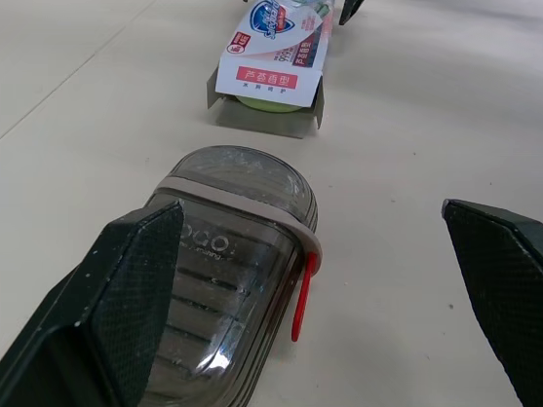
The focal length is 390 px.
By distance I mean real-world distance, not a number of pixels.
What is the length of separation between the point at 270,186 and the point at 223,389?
0.072m

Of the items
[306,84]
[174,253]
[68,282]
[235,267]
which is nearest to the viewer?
[68,282]

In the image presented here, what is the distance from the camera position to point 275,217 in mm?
138

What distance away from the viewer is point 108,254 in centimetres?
6.8

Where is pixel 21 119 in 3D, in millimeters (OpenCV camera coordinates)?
(-157, -53, 240)

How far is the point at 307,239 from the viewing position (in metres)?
0.139

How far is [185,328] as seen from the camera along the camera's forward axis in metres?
0.119

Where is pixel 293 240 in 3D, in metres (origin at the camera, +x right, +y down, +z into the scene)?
(0.008, 0.014, 0.139)

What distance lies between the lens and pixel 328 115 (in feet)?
0.810

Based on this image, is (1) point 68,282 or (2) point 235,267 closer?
(1) point 68,282

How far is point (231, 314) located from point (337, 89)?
193 mm

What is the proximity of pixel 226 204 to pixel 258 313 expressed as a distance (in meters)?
0.041

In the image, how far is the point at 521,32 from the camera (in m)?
0.327

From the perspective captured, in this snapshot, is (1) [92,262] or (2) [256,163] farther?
(2) [256,163]

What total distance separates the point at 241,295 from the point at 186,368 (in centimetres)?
2.7

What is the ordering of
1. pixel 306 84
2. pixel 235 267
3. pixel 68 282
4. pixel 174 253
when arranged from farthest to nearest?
pixel 306 84 > pixel 235 267 > pixel 174 253 > pixel 68 282

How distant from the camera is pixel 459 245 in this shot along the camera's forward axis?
93 millimetres

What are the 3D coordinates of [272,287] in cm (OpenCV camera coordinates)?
(0.0, 2.9, 13.0)

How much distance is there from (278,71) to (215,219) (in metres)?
0.118

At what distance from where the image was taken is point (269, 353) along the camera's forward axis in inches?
5.74

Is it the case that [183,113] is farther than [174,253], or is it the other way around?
[183,113]

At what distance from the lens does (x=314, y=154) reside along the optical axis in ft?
0.734
